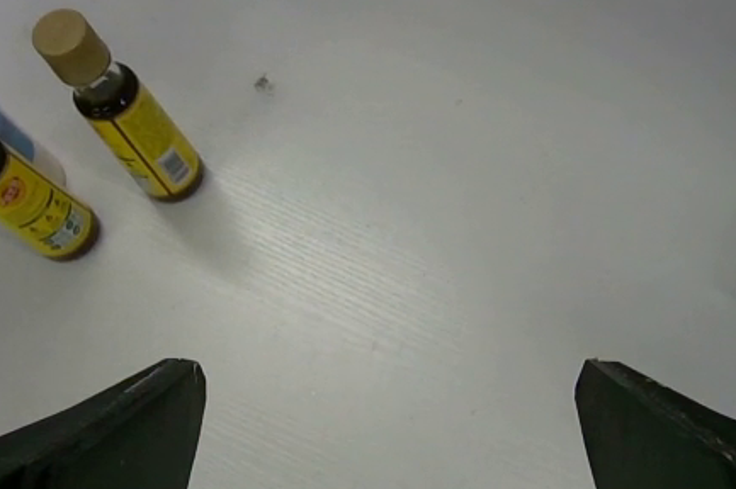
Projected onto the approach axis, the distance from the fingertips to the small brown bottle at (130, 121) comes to 22.7 cm.
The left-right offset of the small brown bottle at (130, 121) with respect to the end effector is 14.4 cm left.
